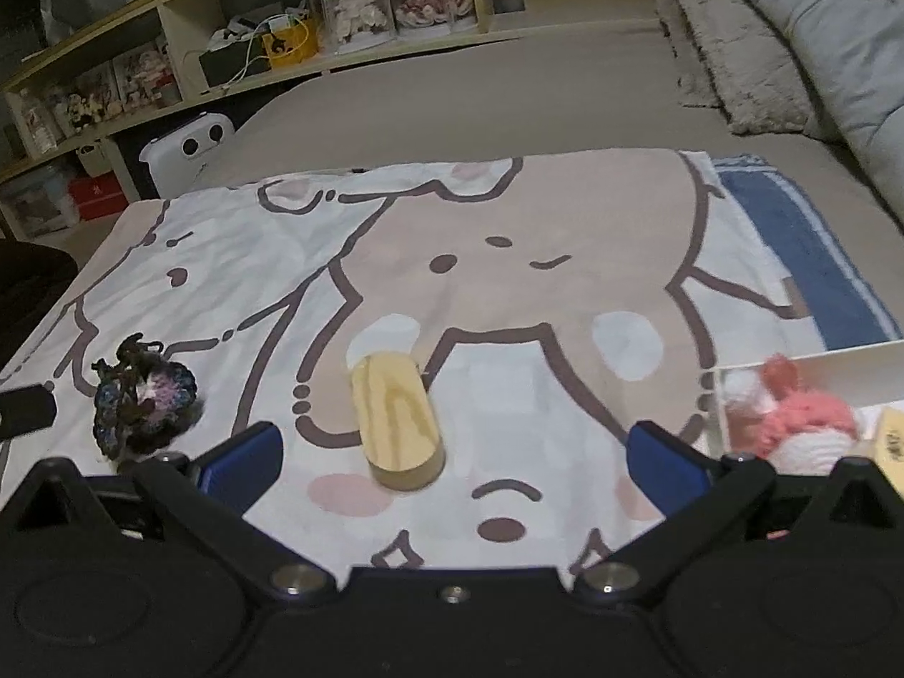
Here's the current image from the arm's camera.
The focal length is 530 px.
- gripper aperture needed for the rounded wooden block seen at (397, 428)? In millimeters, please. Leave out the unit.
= 44
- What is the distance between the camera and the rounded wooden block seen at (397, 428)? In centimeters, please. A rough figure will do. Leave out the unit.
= 29
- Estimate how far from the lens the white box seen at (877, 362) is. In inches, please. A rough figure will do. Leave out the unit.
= 9
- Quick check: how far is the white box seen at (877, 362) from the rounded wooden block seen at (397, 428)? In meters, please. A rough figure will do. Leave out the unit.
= 0.27
